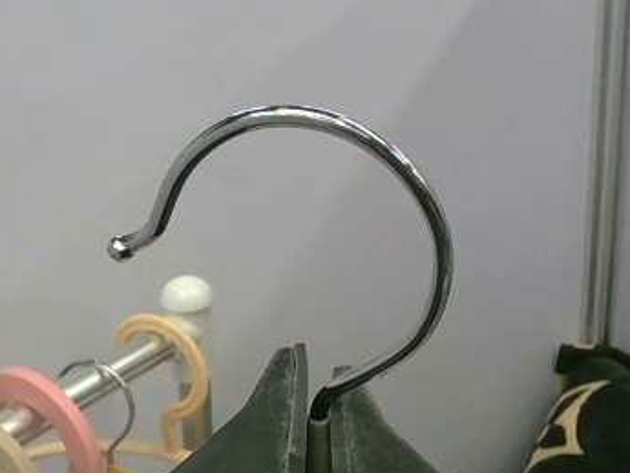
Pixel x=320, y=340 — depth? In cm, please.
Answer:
68
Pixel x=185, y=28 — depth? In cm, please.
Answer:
57
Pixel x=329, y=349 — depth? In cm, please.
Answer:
69
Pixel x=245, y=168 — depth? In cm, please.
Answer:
61
